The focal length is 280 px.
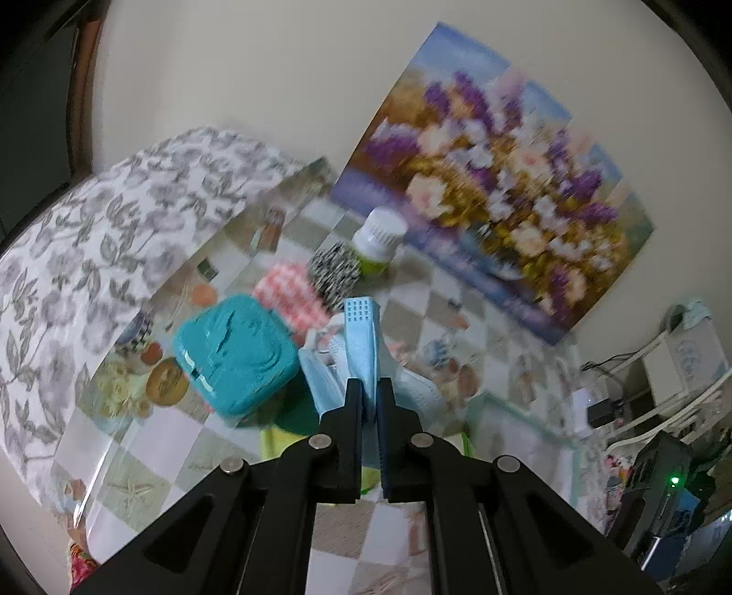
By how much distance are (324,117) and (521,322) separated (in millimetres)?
589

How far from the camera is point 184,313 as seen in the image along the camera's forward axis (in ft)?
0.823

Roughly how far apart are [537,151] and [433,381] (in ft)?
1.362

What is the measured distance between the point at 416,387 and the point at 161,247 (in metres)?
0.340

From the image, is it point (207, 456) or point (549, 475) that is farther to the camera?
point (549, 475)

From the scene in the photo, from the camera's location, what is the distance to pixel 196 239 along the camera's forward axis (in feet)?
1.020

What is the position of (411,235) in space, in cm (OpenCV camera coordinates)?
(8.4, -14.2, 48.9)

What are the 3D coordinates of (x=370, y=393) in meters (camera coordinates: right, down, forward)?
(0.003, 0.033, 0.115)

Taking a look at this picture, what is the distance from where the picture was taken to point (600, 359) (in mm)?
616

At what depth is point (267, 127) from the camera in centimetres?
48.4

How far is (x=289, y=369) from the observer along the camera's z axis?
193mm

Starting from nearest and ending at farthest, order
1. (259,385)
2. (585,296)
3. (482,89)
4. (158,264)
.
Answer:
(259,385) → (158,264) → (482,89) → (585,296)

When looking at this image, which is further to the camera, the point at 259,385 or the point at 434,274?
the point at 434,274

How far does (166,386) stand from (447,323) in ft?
1.260

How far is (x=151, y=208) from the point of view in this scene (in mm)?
299

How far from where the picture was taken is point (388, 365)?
0.412ft

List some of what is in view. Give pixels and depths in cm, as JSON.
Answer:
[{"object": "limp mask", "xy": [362, 339], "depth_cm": 12.1}]

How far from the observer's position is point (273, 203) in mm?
387
